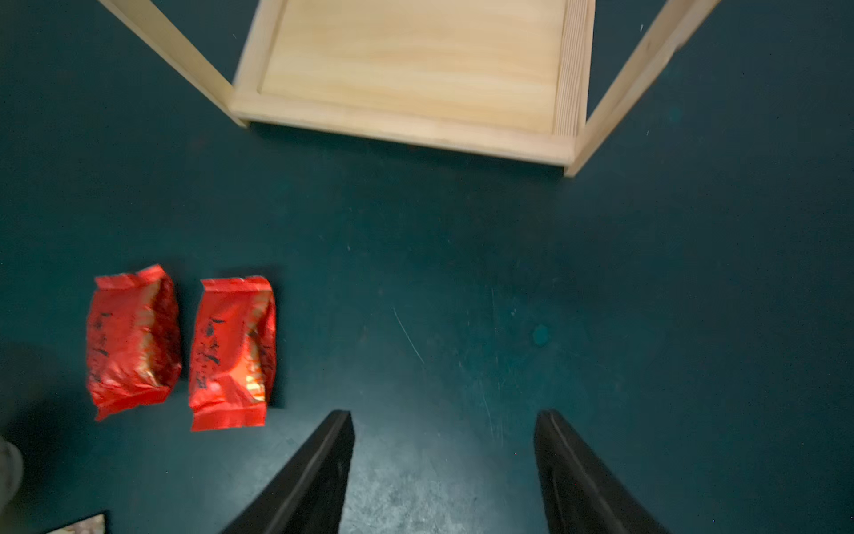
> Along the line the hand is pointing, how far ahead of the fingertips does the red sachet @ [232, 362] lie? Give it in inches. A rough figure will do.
4 inches
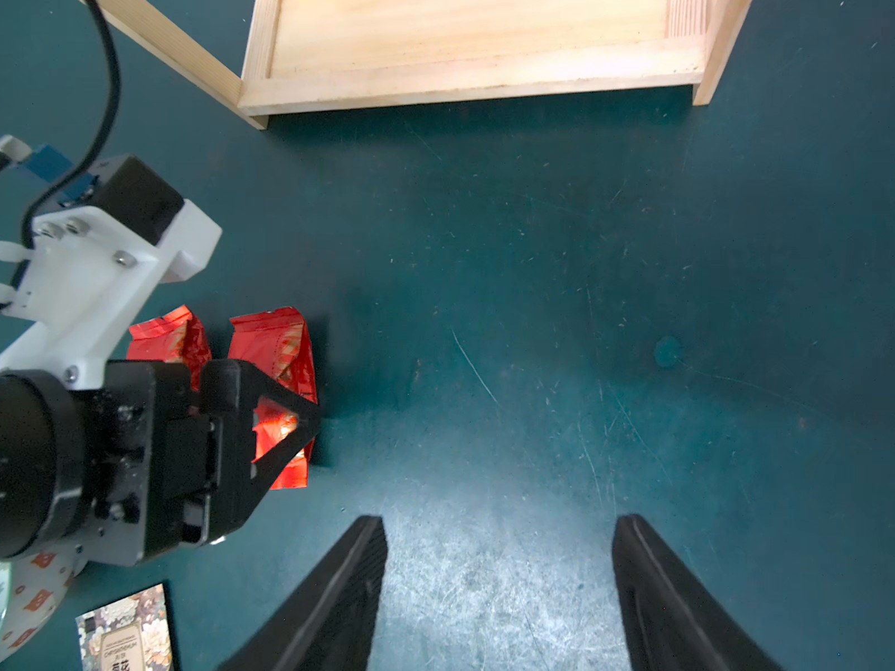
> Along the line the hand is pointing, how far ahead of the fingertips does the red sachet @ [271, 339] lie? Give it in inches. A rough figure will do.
6 inches
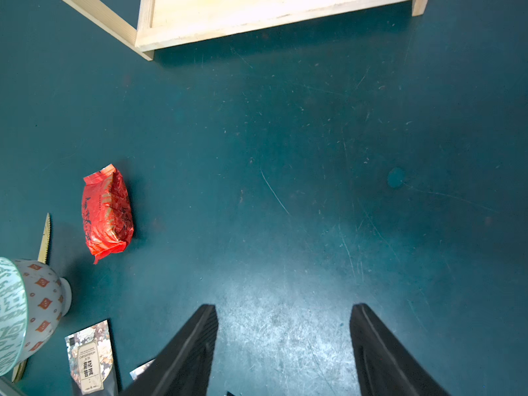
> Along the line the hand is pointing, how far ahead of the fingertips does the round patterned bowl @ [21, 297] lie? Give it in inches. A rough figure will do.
4 inches
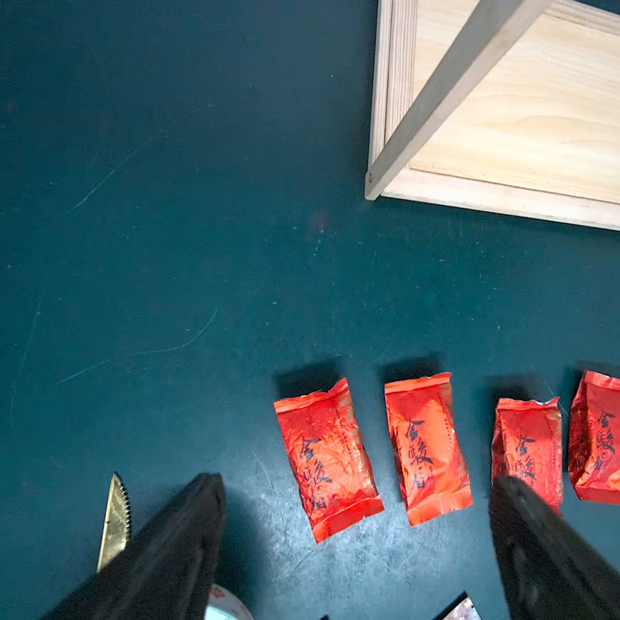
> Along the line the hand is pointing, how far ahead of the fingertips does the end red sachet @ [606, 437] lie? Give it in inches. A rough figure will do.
6 inches
